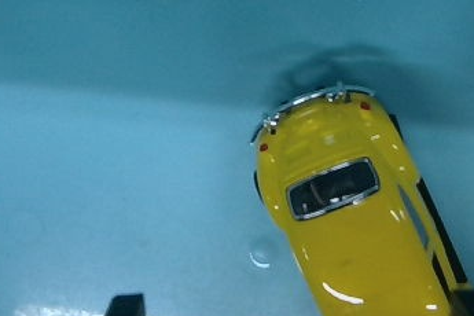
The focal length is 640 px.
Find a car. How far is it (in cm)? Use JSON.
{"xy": [338, 183], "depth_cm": 17.3}
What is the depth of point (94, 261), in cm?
22.9
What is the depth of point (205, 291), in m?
0.226
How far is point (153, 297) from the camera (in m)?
0.229
